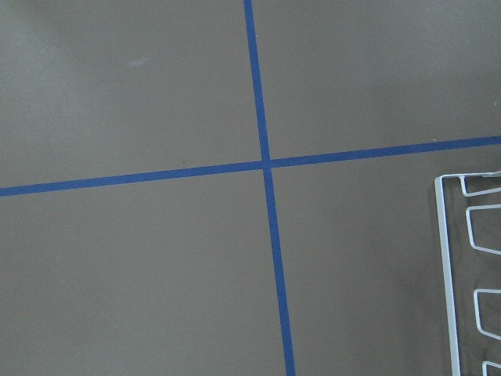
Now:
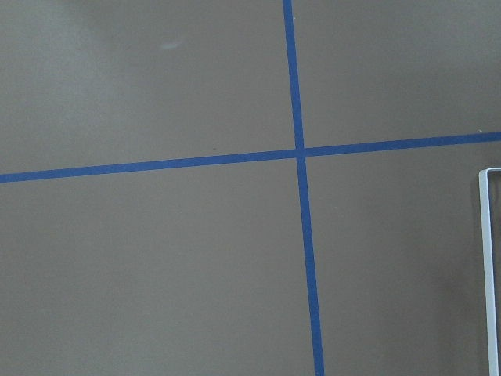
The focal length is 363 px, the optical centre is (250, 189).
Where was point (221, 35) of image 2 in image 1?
[187, 52]
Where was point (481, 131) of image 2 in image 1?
[435, 140]
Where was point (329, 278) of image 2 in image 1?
[297, 284]
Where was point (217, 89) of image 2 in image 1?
[185, 104]
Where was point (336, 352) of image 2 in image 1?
[305, 356]
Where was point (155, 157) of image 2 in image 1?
[125, 172]
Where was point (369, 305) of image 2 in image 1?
[336, 309]
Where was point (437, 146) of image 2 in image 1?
[395, 155]
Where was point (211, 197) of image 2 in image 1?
[181, 209]
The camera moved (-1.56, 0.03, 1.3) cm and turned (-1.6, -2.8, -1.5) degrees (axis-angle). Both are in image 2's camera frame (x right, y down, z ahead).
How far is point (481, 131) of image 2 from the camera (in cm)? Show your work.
Same point in image 1: (435, 140)
Lens distortion: small
With the camera's turn undone = (435, 140) rotated by (1.6, 2.8, 1.5) degrees = (460, 133)
Parallax in x = 460 − 481 = -21 px
Pixels from centre = 460 − 250 = 210 px
Depth = (focal length × move right − pixels from centre × move ahead) / parallax = (363 × (-1.56) − 210 × 1.3) / (-21) = (-566.28 − 273) / (-21) = -839.28 / (-21) = 40.0 cm
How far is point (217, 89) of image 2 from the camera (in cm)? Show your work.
Same point in image 1: (185, 104)
Lens distortion: small
With the camera's turn undone = (185, 104) rotated by (1.6, 2.8, 1.5) degrees = (205, 92)
Parallax in x = 205 − 217 = -12 px
Pixels from centre = 205 − 250 = -45 px
Depth = (focal length × move right − pixels from centre × move ahead) / parallax = (363 × (-1.56) − (-45) × 1.3) / (-12) = (-566.28 − (-58.5)) / (-12) = -507.78 / (-12) = 42.3 cm
